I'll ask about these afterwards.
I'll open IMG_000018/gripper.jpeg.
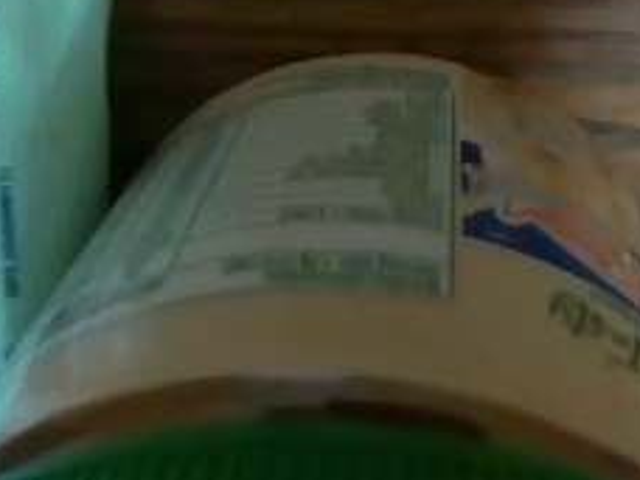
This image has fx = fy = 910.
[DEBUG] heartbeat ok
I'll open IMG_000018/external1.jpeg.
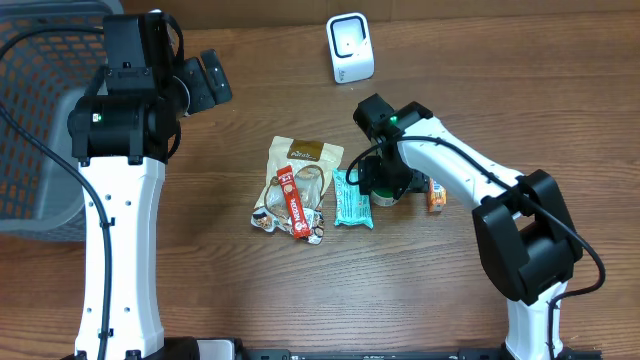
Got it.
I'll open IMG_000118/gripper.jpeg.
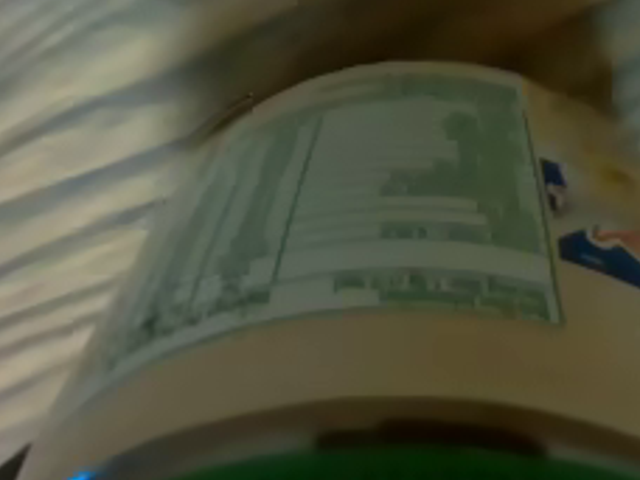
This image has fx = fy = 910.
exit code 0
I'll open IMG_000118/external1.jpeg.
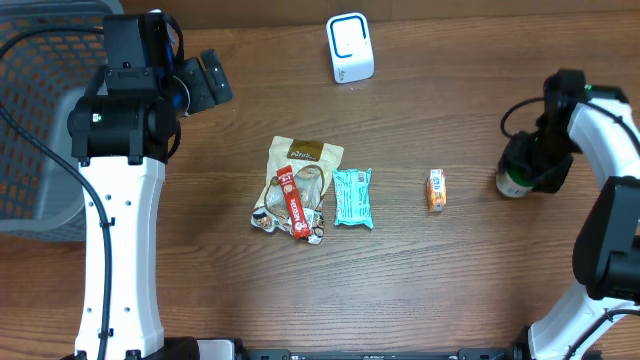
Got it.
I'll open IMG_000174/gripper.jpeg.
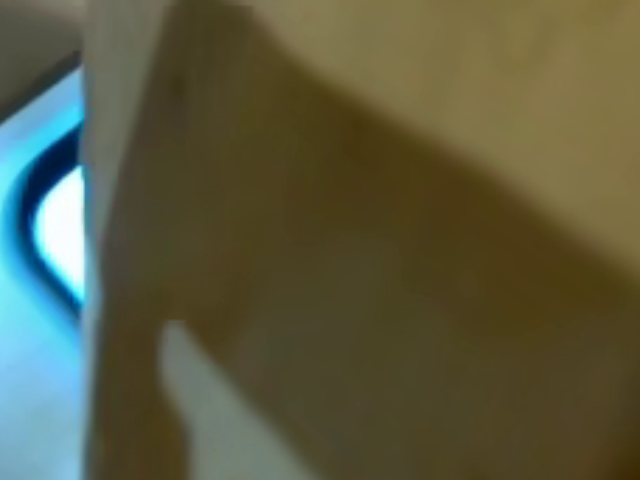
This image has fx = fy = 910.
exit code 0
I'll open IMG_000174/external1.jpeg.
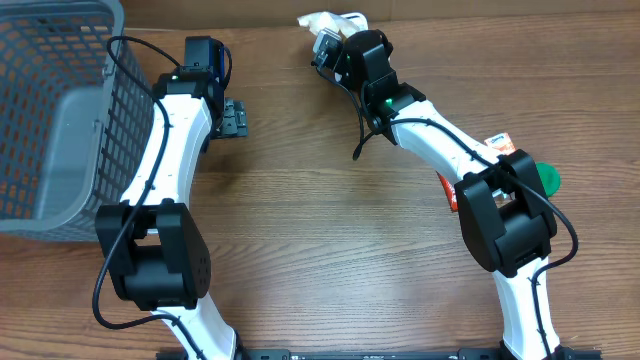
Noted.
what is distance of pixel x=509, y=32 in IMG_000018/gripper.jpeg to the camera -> It's roughly 3.9 inches from the lens.
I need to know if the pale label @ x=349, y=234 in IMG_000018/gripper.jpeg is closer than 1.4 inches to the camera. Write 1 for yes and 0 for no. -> 0
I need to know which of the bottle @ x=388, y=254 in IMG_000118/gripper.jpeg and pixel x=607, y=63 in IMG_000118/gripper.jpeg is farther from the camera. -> Pixel x=607, y=63 in IMG_000118/gripper.jpeg, I'd say.
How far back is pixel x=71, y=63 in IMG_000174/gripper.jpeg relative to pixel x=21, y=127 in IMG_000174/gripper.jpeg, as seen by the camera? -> About 3.4 inches further away.
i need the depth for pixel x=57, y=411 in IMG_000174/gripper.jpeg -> 6.8 inches or so.
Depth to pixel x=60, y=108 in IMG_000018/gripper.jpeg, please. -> Roughly 3.7 inches from the viewpoint.
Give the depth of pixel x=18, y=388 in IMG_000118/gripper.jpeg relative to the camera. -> Approximately 6.5 inches.
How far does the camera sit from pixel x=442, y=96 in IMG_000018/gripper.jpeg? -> Roughly 3.6 inches.
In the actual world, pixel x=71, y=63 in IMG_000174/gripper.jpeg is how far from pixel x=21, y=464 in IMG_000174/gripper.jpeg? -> Just about 4.6 inches.
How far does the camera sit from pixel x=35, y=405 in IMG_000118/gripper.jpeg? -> Its depth is about 6.6 inches.
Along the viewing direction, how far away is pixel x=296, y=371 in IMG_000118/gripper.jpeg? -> Looks like 2.5 inches.
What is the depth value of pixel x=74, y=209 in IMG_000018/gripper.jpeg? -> Maybe 3.9 inches.
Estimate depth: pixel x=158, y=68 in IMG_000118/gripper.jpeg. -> About 4.9 inches.
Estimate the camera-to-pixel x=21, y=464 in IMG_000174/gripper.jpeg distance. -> The depth is 7.1 inches.
